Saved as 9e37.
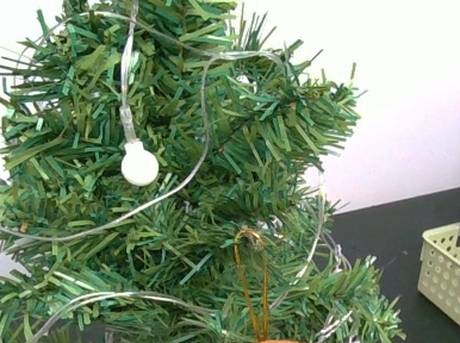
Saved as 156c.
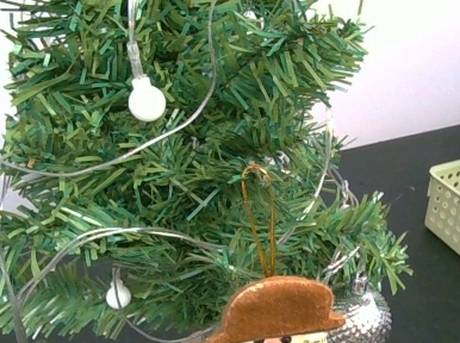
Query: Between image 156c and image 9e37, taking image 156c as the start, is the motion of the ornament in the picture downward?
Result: Yes
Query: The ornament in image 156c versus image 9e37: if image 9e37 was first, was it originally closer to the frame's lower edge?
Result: Yes
